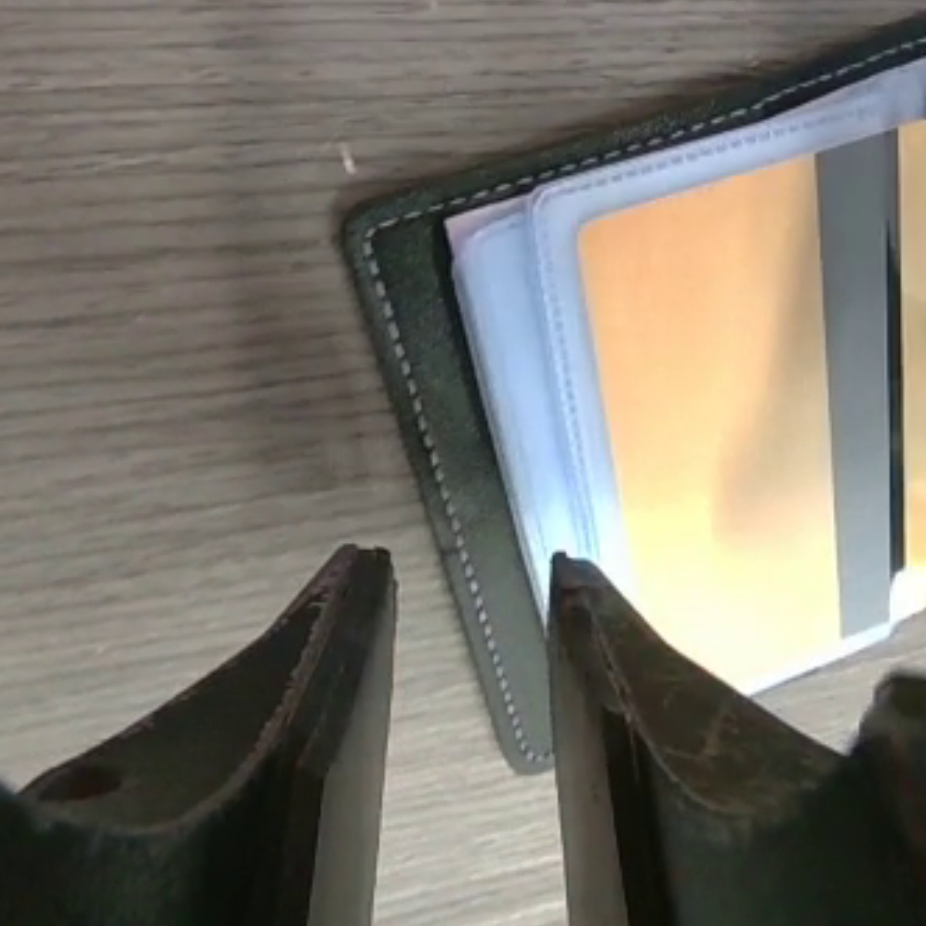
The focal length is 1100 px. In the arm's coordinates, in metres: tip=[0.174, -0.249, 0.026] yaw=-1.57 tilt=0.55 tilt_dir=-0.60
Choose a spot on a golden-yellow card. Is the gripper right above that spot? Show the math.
Golden-yellow card: pixel (723, 403)
Spot straight below the gripper: (431, 530)
Offset right in the image ≈ 0.041 m
Offset up in the image ≈ 0.019 m
Image right, in the arm's axes = (cos(yaw), sin(yaw)) = (cos(-1.57), sin(-1.57)) = (0.001, -1.000)
Image up, in the arm's axes = (-sin(yaw), cos(yaw)) = (1.000, 0.001)
Move = offset right · image right + offset up · image up = 0.041 · (0.001, -1.000) + 0.019 · (1.000, 0.001) = (0.019, -0.041) m
New position = tip + move = (0.174, -0.249) + (0.019, -0.041) = (0.193, -0.290) m
Length of the move = √(0.019² + (-0.041)²) = 0.045 m
Lined up (within 0.02 m)? 0.045 ≥ 0.02, so no
